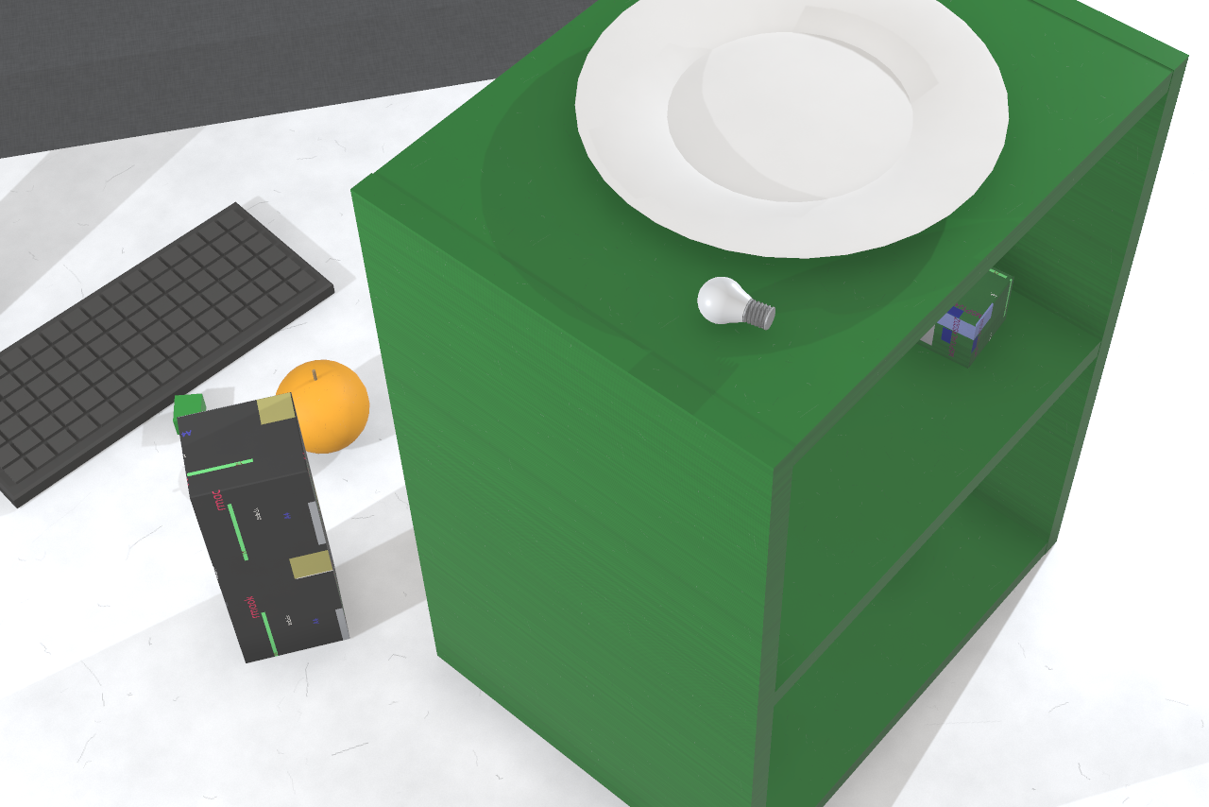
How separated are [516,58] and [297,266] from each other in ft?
3.802

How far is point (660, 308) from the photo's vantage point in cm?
93.6

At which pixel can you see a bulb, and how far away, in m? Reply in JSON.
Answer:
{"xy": [732, 304], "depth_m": 0.913}

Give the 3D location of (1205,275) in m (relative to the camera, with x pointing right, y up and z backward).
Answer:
(0.479, 0.102, -1.549)

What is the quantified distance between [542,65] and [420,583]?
1.554ft

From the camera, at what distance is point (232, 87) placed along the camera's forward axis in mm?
2635

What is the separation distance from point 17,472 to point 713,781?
0.602m

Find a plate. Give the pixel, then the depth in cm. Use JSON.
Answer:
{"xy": [792, 119], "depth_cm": 100.9}

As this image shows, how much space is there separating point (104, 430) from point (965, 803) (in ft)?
2.255

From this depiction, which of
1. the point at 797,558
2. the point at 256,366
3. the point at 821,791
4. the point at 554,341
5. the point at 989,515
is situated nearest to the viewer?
the point at 554,341

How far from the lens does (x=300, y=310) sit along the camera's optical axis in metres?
1.543

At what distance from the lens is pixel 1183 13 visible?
1742 mm

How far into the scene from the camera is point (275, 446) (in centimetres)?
121.9

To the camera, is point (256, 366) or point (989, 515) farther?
point (256, 366)

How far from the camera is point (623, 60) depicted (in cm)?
102.9

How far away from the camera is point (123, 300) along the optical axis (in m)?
1.543

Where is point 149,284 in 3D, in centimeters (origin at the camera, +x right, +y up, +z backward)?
(-36.3, 9.5, -155.3)

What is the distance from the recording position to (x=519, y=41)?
2676 mm

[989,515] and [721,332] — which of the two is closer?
[721,332]
